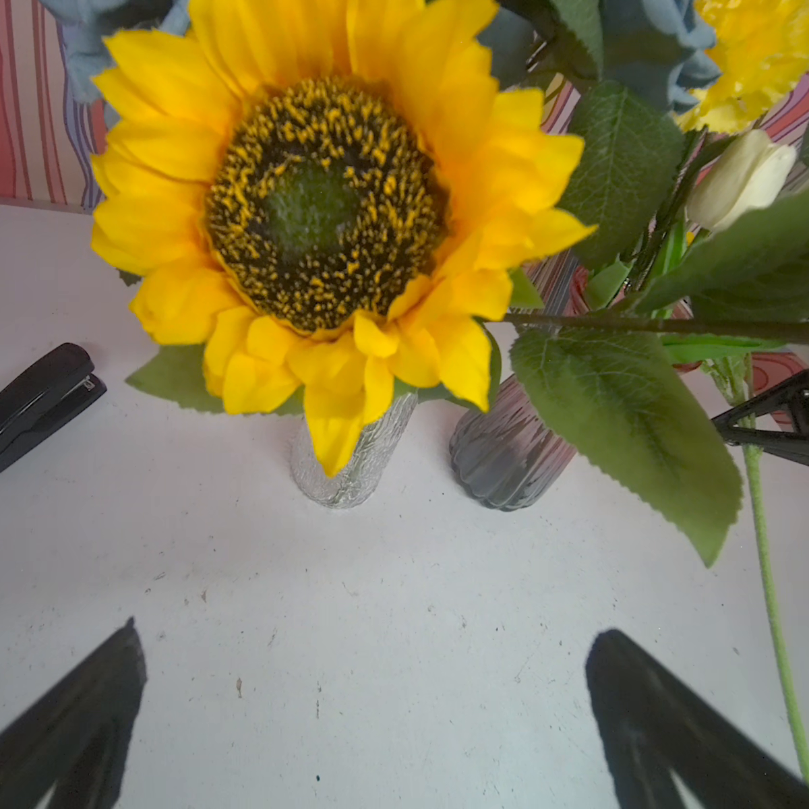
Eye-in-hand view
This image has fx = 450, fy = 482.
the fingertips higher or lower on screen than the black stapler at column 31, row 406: Lower.
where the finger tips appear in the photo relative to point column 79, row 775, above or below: Above.
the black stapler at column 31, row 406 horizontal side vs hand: Left.
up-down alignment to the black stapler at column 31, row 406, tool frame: 7.0 cm down.
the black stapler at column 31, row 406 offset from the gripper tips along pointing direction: 23.6 cm.
